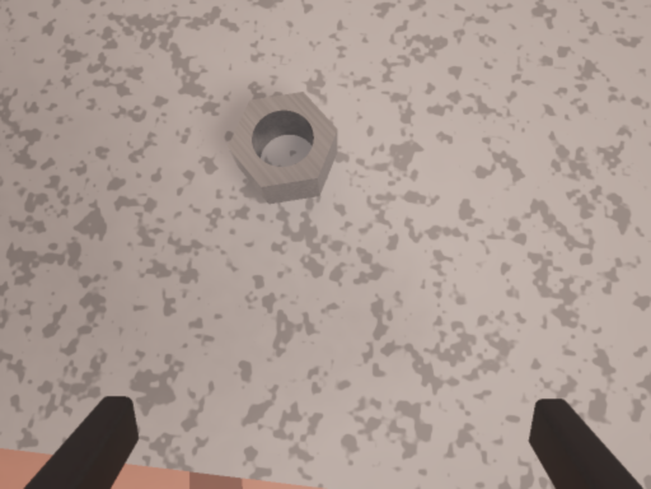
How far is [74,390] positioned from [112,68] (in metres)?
0.097

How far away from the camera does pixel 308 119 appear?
119 mm

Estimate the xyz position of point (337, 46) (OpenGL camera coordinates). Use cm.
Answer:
(0.4, 6.2, -14.0)

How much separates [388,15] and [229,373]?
0.119 metres

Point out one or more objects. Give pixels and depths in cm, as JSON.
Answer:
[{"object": "nut", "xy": [277, 124], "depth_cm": 12.6}]

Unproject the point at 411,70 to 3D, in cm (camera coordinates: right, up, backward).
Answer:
(2.7, 5.4, -13.7)

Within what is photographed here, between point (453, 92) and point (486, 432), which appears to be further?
point (453, 92)

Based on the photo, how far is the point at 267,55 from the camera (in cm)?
14.0

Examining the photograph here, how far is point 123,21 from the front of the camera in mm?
145

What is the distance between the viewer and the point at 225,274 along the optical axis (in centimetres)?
12.3

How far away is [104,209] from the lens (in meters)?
0.129

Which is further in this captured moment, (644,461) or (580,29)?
(580,29)

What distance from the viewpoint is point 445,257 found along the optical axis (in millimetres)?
123

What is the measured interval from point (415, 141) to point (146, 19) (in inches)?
3.78

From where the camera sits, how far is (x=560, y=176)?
12.8cm

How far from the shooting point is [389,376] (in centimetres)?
11.5

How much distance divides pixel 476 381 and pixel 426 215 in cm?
4.6
